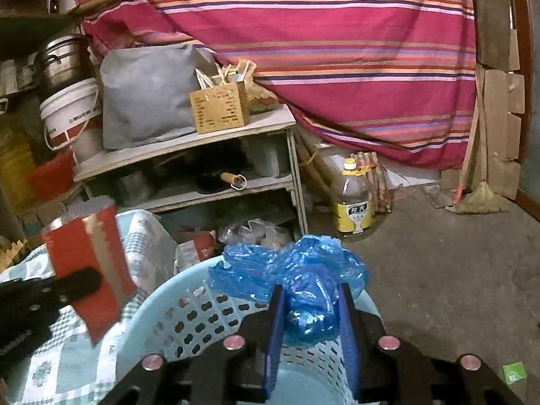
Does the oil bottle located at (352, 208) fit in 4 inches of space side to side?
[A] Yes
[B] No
[B]
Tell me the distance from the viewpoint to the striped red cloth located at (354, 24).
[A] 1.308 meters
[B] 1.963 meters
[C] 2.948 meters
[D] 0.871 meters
[D]
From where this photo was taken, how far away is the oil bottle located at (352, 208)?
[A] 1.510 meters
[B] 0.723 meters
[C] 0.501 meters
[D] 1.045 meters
[D]
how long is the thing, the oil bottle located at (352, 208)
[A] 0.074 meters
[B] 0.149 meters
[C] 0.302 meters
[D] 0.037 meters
[C]
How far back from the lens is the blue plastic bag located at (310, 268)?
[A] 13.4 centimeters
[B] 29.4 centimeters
[A]
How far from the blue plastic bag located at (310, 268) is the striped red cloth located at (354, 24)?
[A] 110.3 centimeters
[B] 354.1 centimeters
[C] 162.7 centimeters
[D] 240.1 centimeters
[A]
